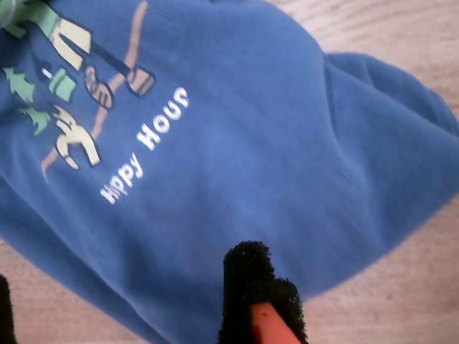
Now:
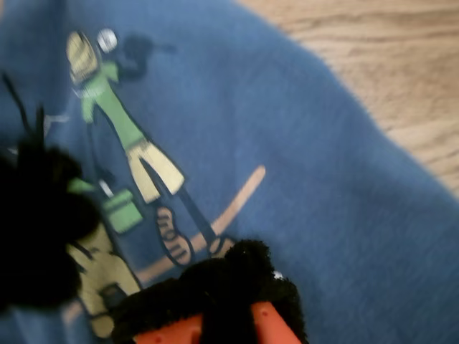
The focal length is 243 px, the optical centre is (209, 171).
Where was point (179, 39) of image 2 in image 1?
out of view
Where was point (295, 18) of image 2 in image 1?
out of view
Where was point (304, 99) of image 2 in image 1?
out of view
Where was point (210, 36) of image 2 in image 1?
out of view
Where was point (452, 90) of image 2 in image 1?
out of view
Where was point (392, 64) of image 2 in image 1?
out of view
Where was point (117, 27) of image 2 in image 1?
out of view
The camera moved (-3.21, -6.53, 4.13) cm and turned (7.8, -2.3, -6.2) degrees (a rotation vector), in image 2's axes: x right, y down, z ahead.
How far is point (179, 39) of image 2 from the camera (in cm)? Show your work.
Match in image 1: out of view, so can't triangulate
Depth by eye ≈ 14.8 cm
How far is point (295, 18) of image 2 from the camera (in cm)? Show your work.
Match in image 1: out of view, so can't triangulate
Depth by eye ≈ 15.1 cm
